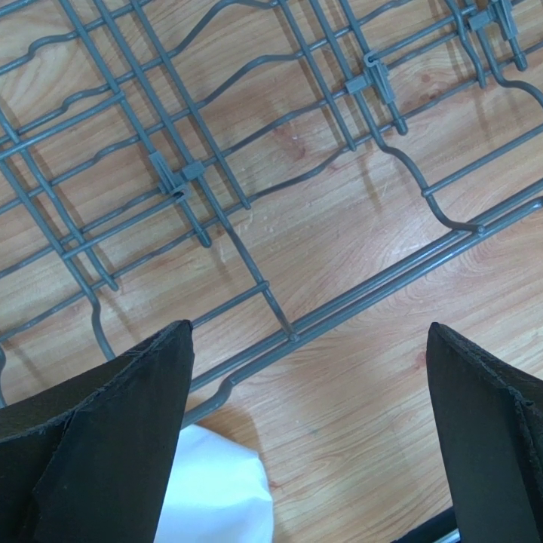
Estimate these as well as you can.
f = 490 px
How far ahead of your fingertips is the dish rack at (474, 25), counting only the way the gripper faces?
220 mm in the pointing direction.

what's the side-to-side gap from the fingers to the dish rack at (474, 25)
Approximately 95 mm right.

